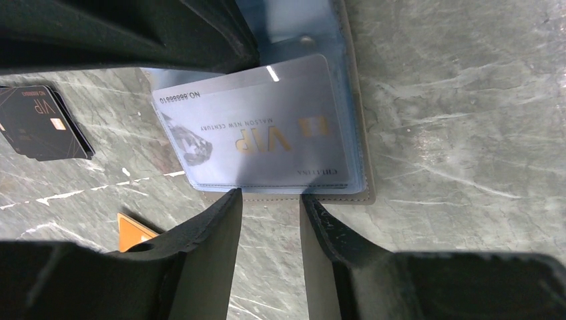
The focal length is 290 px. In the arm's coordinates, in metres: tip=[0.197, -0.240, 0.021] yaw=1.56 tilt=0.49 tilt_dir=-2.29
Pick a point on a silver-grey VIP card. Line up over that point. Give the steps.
Silver-grey VIP card: at (250, 119)
Where the gripper would land: (270, 195)
Offset right in the picture ≈ -0.005 m
Offset up in the picture ≈ 0.045 m
Picture right, in the arm's axes = (cos(yaw), sin(yaw)) = (cos(1.56), sin(1.56)) = (0.011, 1.000)
Picture up, in the arm's axes = (-sin(yaw), cos(yaw)) = (-1.000, 0.011)
Move = offset right * picture right + offset up * picture up = -0.005 * (0.011, 1.000) + 0.045 * (-1.000, 0.011) = (-0.045, -0.005) m
New position = tip + move = (0.197, -0.240) + (-0.045, -0.005) = (0.152, -0.245) m
Length of the move = sqrt((-0.045)^2 + (-0.005)^2) = 0.045 m
Already lined up (within 0.02 m)? 0.045 >= 0.02, so no
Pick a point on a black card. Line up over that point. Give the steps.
Black card: at (42, 133)
Where the gripper would land: (270, 195)
Offset right in the picture ≈ -0.186 m
Offset up in the picture ≈ -0.001 m
Picture right, in the arm's axes = (cos(yaw), sin(yaw)) = (cos(1.56), sin(1.56)) = (0.011, 1.000)
Picture up, in the arm's axes = (-sin(yaw), cos(yaw)) = (-1.000, 0.011)
Move = offset right * picture right + offset up * picture up = -0.186 * (0.011, 1.000) + (-0.001) * (-1.000, 0.011) = (-0.001, -0.186) m
New position = tip + move = (0.197, -0.240) + (-0.001, -0.186) = (0.196, -0.426) m
Length of the move = sqrt((-0.001)^2 + (-0.186)^2) = 0.186 m
Already lined up (within 0.02 m)? 0.186 >= 0.02, so no
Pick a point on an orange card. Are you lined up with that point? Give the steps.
Orange card: at (136, 233)
Where the gripper would land: (270, 195)
Offset right in the picture ≈ -0.127 m
Offset up in the picture ≈ -0.085 m
Picture right, in the arm's axes = (cos(yaw), sin(yaw)) = (cos(1.56), sin(1.56)) = (0.011, 1.000)
Picture up, in the arm's axes = (-sin(yaw), cos(yaw)) = (-1.000, 0.011)
Move = offset right * picture right + offset up * picture up = -0.127 * (0.011, 1.000) + (-0.085) * (-1.000, 0.011) = (0.084, -0.128) m
New position = tip + move = (0.197, -0.240) + (0.084, -0.128) = (0.281, -0.368) m
Length of the move = sqrt(0.084^2 + (-0.128)^2) = 0.153 m
Lined up (within 0.02 m)? 0.153 >= 0.02, so no
